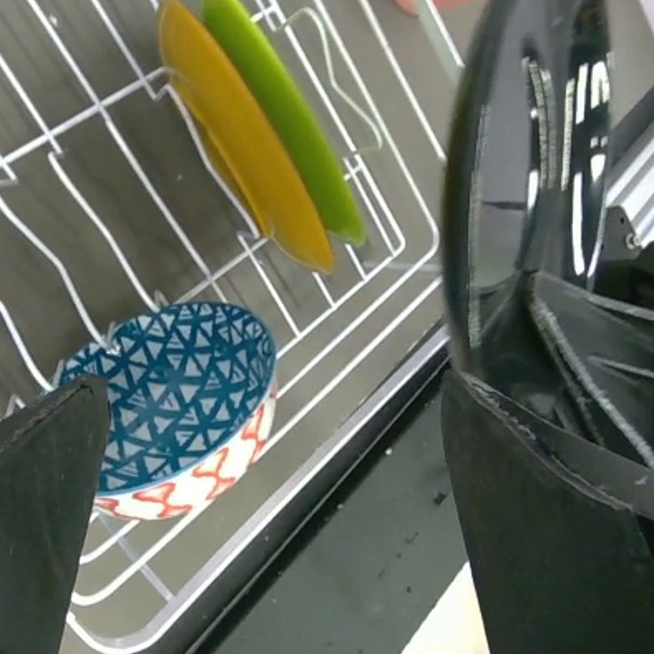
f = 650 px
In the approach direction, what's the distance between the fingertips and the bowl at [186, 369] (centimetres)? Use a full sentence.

Only counting the approach direction, the bowl at [186, 369] is forward of the fingertip plane by 11.2 centimetres.

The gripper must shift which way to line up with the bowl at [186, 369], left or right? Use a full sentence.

Aligning the TCP with the bowl at [186, 369] requires a shift to the left.

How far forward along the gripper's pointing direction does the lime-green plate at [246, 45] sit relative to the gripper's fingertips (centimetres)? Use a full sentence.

The forward offset of the lime-green plate at [246, 45] from the gripper's fingertips along the gripper's axis is 16.6 centimetres.

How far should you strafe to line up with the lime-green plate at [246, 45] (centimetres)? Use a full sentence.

Compared with the fingertips, the lime-green plate at [246, 45] sits off to the side by 1.1 centimetres to the left.

